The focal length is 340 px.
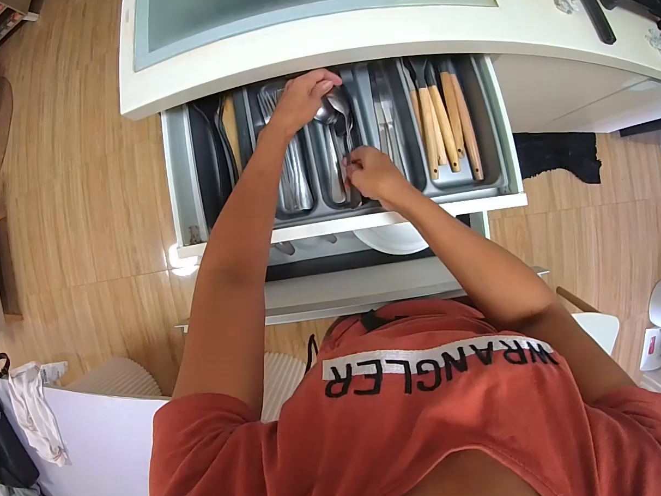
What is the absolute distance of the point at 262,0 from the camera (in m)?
0.39

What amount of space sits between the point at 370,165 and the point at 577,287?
4.427ft

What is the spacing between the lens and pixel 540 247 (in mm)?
1211

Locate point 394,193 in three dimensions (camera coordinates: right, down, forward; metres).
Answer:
(0.075, -0.064, 0.384)

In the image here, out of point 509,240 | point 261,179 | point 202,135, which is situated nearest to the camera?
point 261,179

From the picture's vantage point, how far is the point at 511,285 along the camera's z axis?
0.31m

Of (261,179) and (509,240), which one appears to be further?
(509,240)

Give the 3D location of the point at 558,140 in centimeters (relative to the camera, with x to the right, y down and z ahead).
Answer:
(97.9, -46.4, 113.2)

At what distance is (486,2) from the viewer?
0.36m

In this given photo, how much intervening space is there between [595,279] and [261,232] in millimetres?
1566

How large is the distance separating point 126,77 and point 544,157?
1442mm

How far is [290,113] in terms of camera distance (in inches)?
16.45

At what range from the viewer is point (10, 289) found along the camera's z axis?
1.39m

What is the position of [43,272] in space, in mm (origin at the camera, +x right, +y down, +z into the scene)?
(-1595, 116, 1365)

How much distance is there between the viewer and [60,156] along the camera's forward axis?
129.5 centimetres

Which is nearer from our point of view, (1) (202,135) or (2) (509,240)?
(1) (202,135)

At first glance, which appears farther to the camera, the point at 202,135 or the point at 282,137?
the point at 202,135

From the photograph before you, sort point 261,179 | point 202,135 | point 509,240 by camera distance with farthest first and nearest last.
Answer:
point 509,240, point 202,135, point 261,179

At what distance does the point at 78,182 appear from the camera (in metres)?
1.29

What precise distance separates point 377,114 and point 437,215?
0.26 m

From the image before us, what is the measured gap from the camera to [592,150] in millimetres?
1148

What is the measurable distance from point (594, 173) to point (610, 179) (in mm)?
120

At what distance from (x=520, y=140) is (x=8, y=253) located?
2.82 metres
